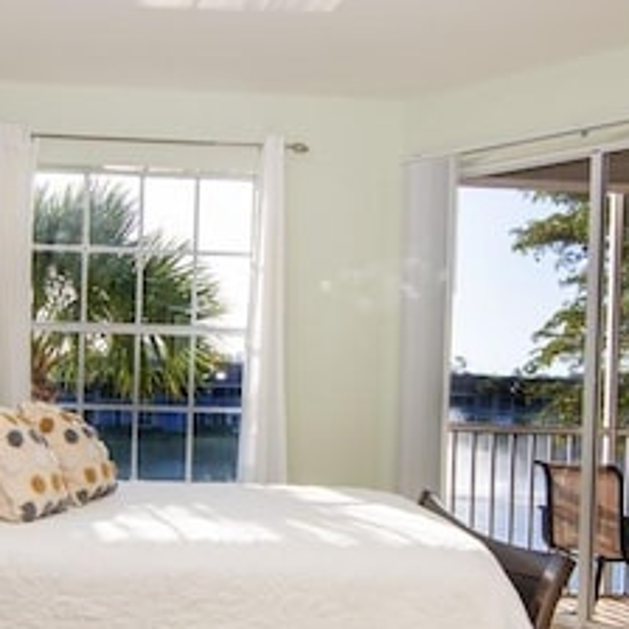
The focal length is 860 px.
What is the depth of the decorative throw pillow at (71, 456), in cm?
261.1
